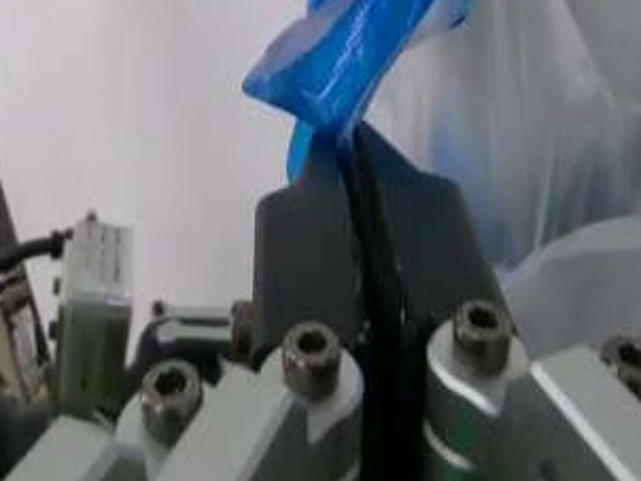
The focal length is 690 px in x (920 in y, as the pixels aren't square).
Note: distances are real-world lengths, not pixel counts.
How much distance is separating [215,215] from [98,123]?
197 mm

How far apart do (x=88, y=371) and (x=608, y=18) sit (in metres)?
0.250

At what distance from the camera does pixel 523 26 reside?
1.091ft

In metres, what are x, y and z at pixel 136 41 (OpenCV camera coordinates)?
(-0.172, -0.139, 0.621)

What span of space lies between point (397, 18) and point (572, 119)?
0.221 m

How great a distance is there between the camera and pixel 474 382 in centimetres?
9.1

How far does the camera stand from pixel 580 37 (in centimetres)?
32.1

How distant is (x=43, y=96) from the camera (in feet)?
2.593

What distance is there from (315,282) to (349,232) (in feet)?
0.043

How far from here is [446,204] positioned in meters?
0.123

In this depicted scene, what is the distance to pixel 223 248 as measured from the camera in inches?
23.32

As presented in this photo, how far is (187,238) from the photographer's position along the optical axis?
24.84 inches

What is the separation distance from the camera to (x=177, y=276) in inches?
25.91

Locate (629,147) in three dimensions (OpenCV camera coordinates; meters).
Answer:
(0.140, -0.032, 0.320)

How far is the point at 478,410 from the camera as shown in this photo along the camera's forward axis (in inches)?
3.53

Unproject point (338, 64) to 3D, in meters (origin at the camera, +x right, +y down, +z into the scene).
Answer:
(0.003, -0.026, 0.133)

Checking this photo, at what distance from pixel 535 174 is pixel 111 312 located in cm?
20.8
